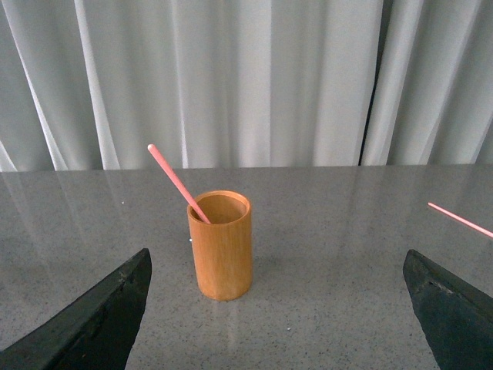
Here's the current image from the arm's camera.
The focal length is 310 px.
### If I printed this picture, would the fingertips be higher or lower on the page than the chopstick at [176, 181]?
lower

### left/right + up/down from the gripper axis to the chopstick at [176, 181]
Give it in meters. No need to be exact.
left 0.09, down 0.10

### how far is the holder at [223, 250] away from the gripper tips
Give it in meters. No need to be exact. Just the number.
0.27

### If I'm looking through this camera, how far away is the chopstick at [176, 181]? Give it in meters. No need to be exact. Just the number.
0.36

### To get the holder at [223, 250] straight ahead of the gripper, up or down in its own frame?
down

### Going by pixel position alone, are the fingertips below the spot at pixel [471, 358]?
no

